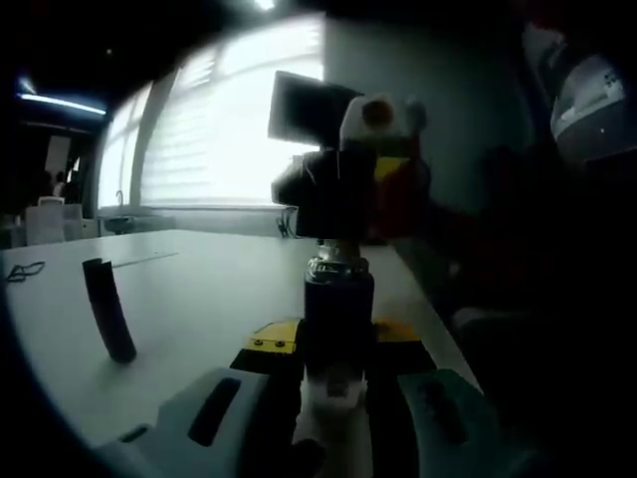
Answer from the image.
Q: which one closer to camera, the spot at pixel (252,155) or the cosmetic bottle seen at (338,299)?
A: The cosmetic bottle seen at (338,299)
Q: Checking: how far is the spot at pixel (348,406) from my camera right now in centimetres?
A: 9.4 centimetres
Q: Calculate the distance from the cosmetic bottle seen at (338,299) to the spot at pixel (252,155). [centimetres]
A: 130.6 centimetres
